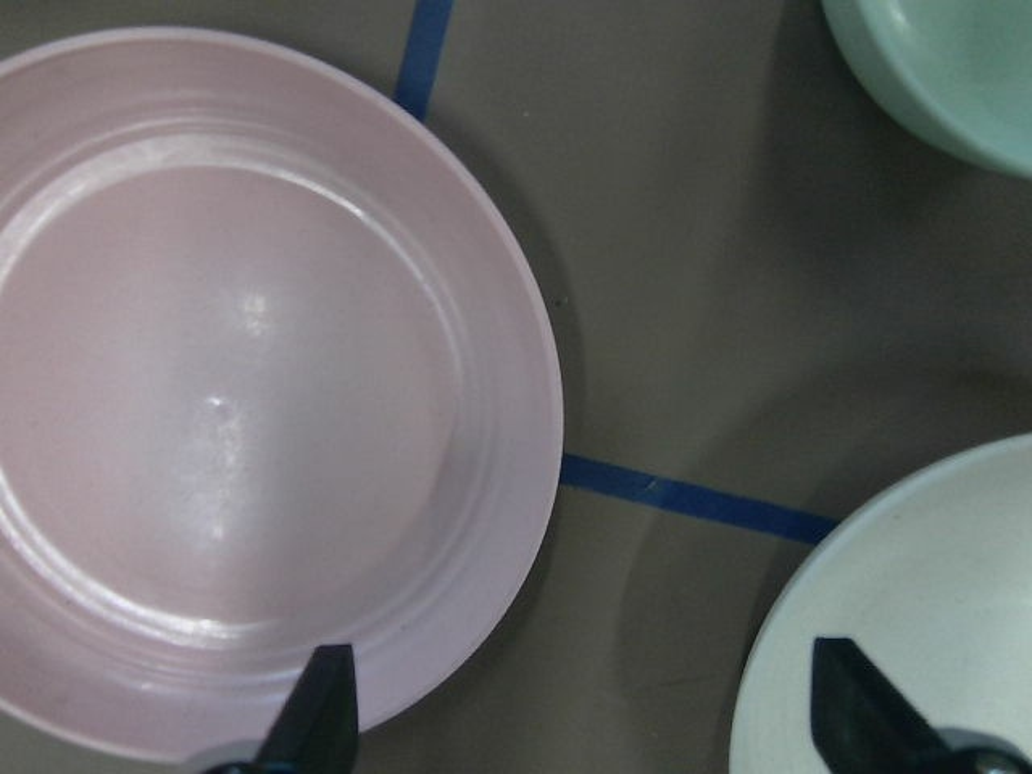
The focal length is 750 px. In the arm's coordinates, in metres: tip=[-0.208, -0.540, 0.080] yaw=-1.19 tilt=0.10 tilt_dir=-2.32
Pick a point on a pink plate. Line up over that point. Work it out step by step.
Pink plate: pixel (281, 402)
Spot straight below the gripper: (548, 522)
Error right in the picture: about -0.080 m
Error up in the picture: about 0.042 m
Picture right, in the arm's axes = (cos(yaw), sin(yaw)) = (cos(-1.19), sin(-1.19)) = (0.372, -0.928)
Picture up, in the arm's axes = (-sin(yaw), cos(yaw)) = (0.928, 0.372)
Move = error right * picture right + error up * picture up = -0.080 * (0.372, -0.928) + 0.042 * (0.928, 0.372) = (0.009, 0.090) m
Target = tip + move = (-0.208, -0.540) + (0.009, 0.090) = (-0.199, -0.450) m
Length of the move = sqrt(0.009^2 + 0.090^2) = 0.090 m
Lined up before the move (within 0.02 m)? 0.090 >= 0.02, so no
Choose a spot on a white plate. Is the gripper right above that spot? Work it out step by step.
White plate: pixel (923, 579)
Spot straight below the gripper: (548, 522)
Error right in the picture: about 0.118 m
Error up in the picture: about -0.019 m
Picture right, in the arm's axes = (cos(yaw), sin(yaw)) = (cos(-1.19), sin(-1.19)) = (0.372, -0.928)
Picture up, in the arm's axes = (-sin(yaw), cos(yaw)) = (0.928, 0.372)
Move = error right * picture right + error up * picture up = 0.118 * (0.372, -0.928) + (-0.019) * (0.928, 0.372) = (0.026, -0.117) m
Target = tip + move = (-0.208, -0.540) + (0.026, -0.117) = (-0.182, -0.657) m
Length of the move = sqrt(0.026^2 + (-0.117)^2) = 0.120 m
Lined up (within 0.02 m)? 0.120 >= 0.02, so no
